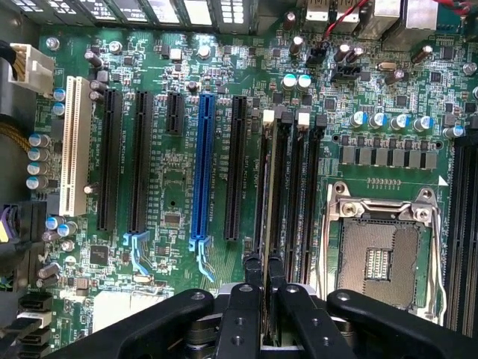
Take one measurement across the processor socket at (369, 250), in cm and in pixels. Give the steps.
True span ≈ 7.8 cm
Opposite edges: (320, 248), (440, 255)
Span in pixels = √((440 - 320)² + (255 - 248)²) = 120 px
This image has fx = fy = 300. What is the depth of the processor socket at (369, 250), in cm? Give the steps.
Depth = focal length × true span / span in pixels = 300 × 7.8 / 120 = 19.5 cm
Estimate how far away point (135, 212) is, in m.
0.186
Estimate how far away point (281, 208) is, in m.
0.188
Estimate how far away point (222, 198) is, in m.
0.192
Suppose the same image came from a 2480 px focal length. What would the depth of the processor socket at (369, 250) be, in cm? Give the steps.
Depth = focal length × true span / span in pixels = 2480 × 7.8 / 120 = 161.2 cm
